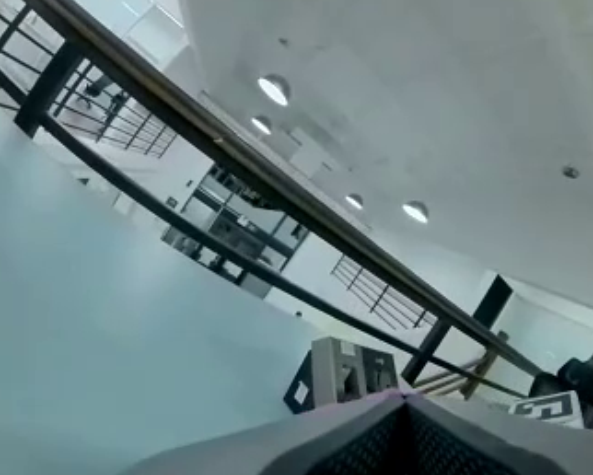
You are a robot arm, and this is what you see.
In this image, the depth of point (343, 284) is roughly 6.15 m.
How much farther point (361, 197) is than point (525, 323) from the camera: 2.66 m.
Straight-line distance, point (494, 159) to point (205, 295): 3.87 m.
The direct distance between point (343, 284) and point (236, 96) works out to 4.56 m.
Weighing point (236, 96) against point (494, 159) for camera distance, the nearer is point (494, 159).
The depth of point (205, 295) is 0.52 m.
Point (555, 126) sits 1.98 m from the camera.
